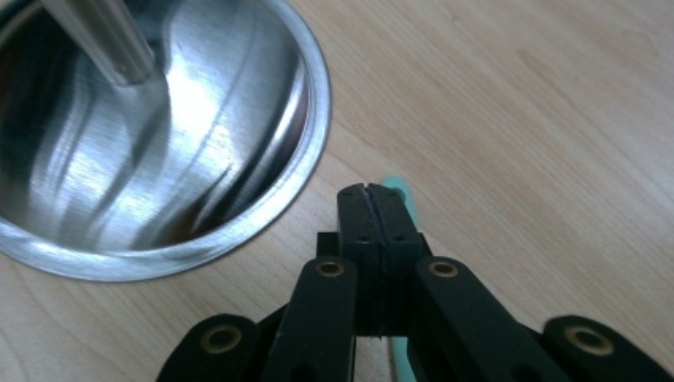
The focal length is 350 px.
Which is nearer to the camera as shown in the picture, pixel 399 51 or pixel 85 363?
pixel 85 363

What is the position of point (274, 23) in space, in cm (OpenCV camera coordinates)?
(-2.8, -7.5, 15.5)

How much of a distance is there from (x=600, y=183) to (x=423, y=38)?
0.334 ft

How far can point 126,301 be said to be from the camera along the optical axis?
0.116 m

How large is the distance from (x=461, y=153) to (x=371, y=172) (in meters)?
0.041

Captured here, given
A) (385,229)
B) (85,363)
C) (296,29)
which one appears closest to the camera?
(385,229)

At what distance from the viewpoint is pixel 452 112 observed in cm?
15.3

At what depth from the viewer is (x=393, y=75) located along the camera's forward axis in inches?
6.14

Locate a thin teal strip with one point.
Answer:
(396,187)

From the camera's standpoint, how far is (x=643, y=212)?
0.481 ft

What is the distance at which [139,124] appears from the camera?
0.134 metres

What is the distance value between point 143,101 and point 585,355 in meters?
0.144

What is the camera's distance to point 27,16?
14.4 cm

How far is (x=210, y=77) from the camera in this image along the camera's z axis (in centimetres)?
14.4

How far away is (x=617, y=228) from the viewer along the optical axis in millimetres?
143

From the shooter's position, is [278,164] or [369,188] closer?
[369,188]

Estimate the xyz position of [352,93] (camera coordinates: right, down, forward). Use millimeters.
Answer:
(7, -42, 151)

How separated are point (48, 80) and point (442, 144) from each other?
0.162 meters
